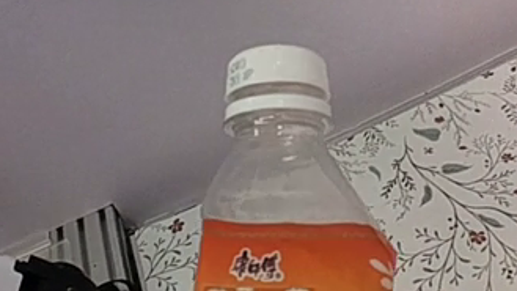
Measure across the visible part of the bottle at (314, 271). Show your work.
Physical size ≈ 3.5 cm
Opposite edges: (200, 259), (391, 279)
Size in the image = √((391 − 200)² + (279 − 259)²) = 192 px
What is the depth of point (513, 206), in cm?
47.9
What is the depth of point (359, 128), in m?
0.622
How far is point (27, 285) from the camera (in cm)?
36.1
